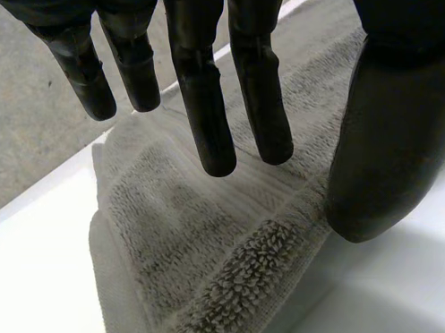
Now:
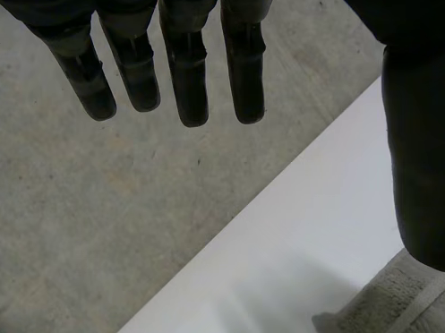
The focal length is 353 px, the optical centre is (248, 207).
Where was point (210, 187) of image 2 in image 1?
[62, 111]
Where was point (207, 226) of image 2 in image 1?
[57, 150]
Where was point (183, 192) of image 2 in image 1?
[31, 111]
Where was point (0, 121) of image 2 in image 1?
out of view
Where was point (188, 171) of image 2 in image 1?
[37, 90]
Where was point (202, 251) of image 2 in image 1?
[49, 174]
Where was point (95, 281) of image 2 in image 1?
out of view
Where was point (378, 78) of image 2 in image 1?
hidden
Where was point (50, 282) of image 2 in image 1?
out of view
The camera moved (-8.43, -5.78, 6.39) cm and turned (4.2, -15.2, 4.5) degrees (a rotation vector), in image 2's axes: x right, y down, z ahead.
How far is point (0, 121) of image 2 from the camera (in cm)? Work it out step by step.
In image 1: out of view, so can't triangulate
Estimated depth ≈ 43.7 cm
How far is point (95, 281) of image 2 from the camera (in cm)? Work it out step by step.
In image 1: out of view, so can't triangulate
Estimated depth ≈ 50.2 cm
